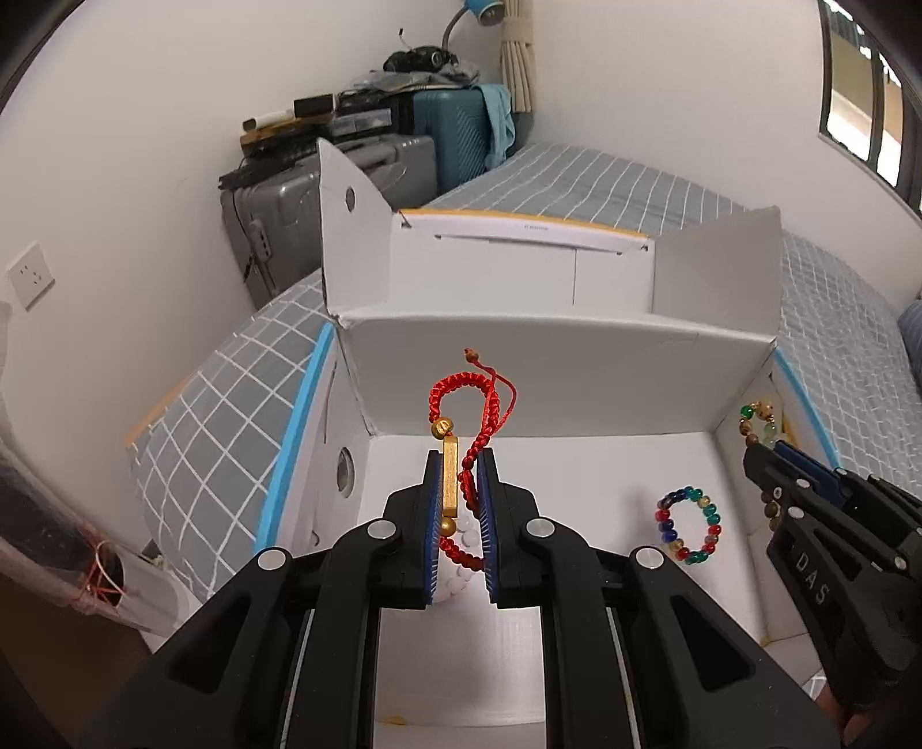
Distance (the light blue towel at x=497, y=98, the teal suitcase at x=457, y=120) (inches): 8.4
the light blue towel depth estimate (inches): 30.3
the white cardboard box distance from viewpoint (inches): 8.7
